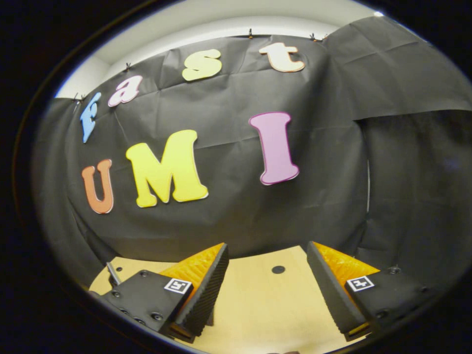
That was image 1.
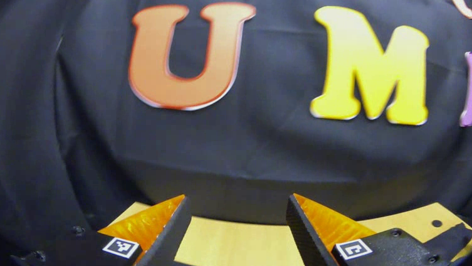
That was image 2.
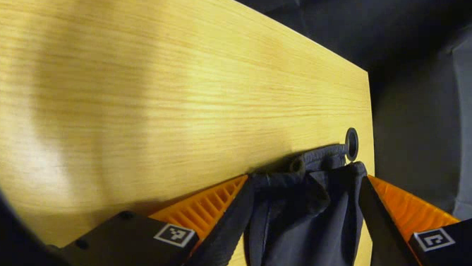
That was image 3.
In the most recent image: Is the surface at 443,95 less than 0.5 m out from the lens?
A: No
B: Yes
B
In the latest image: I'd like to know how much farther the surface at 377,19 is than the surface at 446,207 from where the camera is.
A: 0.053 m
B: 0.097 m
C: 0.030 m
B
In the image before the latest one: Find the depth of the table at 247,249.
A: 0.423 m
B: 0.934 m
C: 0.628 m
A
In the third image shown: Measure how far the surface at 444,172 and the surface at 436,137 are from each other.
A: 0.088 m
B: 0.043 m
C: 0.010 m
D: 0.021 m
A
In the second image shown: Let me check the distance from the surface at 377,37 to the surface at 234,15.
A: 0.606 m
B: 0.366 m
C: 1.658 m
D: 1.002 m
B
